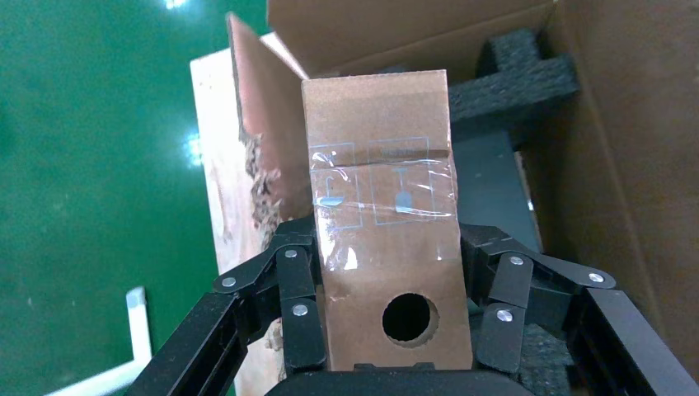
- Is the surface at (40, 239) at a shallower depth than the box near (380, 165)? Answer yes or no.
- No
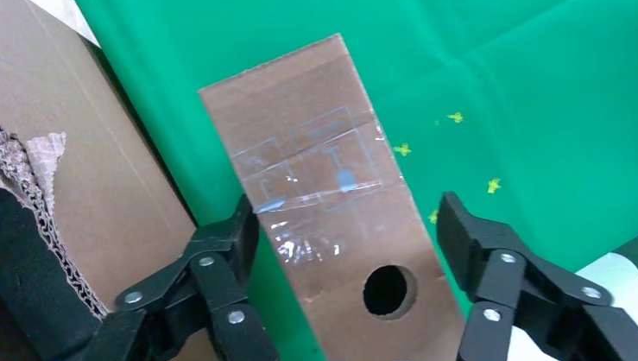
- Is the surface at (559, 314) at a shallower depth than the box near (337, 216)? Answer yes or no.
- Yes
